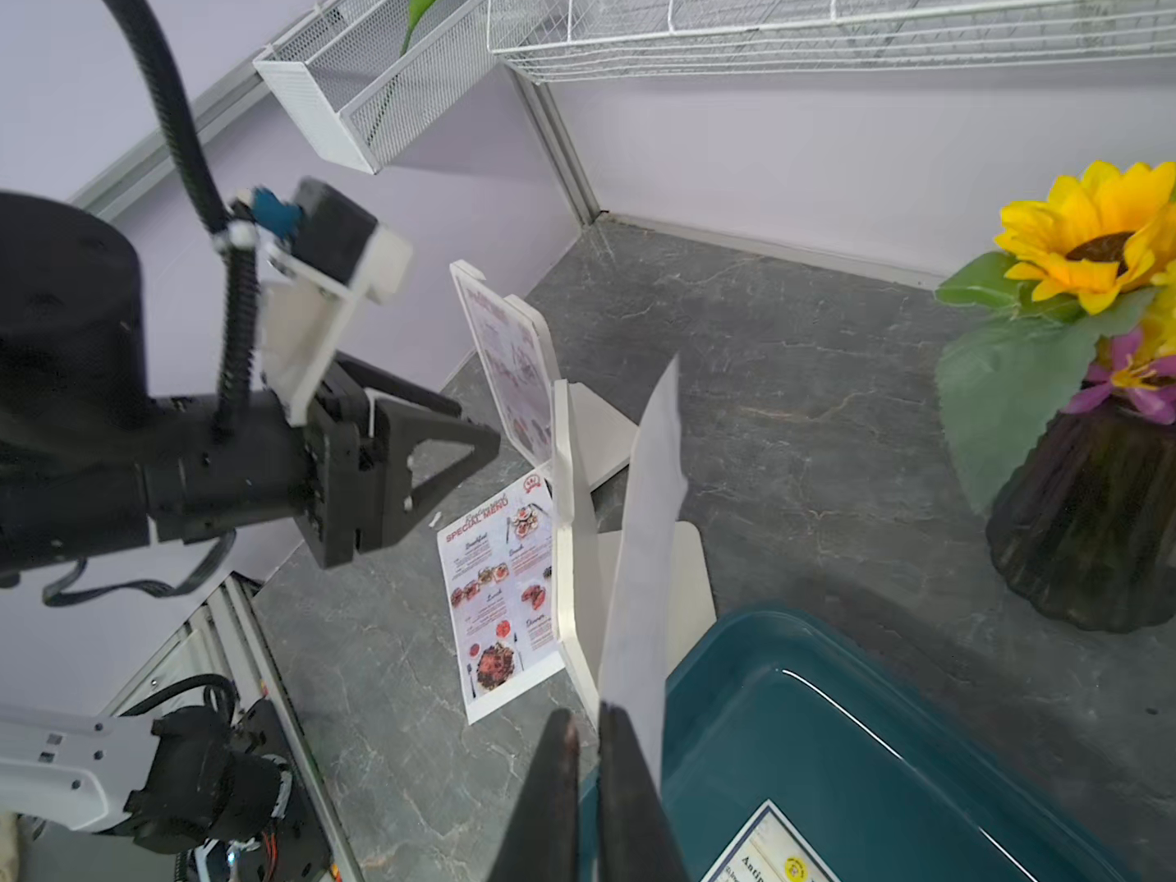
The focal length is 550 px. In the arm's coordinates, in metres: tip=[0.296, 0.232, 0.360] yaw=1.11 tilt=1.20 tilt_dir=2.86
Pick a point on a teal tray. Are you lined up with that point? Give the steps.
Teal tray: pixel (792, 726)
Spot straight below the gripper: (816, 877)
Gap right in the picture ≈ 0.005 m, after correcting for the viewing angle (in raw pixels, the point is left of the landing spot)
Gap up in the picture ≈ 0.078 m
Picture right, in the arm's axes = (cos(yaw), sin(yaw)) = (cos(1.11), sin(1.11)) = (0.445, 0.896)
Picture up, in the arm's axes = (-sin(yaw), cos(yaw)) = (-0.896, 0.445)
Move = gap right * picture right + gap up * picture up = 0.005 * (0.445, 0.896) + 0.078 * (-0.896, 0.445) = (-0.068, 0.039) m
Goal = tip + move = (0.296, 0.232) + (-0.068, 0.039) = (0.228, 0.271) m
Distance to move = sqrt((-0.068)^2 + 0.039^2) = 0.078 m
Lined up (within 0.02 m)? 0.078 >= 0.02, so no
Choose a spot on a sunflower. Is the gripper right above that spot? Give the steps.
Sunflower: pixel (1099, 236)
Spot straight below the gripper: (816, 877)
Gap right in the picture ≈ 0.191 m
Gap up in the picture ≈ 0.191 m
Picture right, in the arm's axes = (cos(yaw), sin(yaw)) = (cos(1.11), sin(1.11)) = (0.445, 0.896)
Picture up, in the arm's axes = (-sin(yaw), cos(yaw)) = (-0.896, 0.445)
Move = gap right * picture right + gap up * picture up = 0.191 * (0.445, 0.896) + 0.191 * (-0.896, 0.445) = (-0.086, 0.256) m
Goal = tip + move = (0.296, 0.232) + (-0.086, 0.256) = (0.210, 0.488) m
Distance to move = sqrt((-0.086)^2 + 0.256^2) = 0.270 m
Lined up (within 0.02 m)? 0.270 >= 0.02, so no
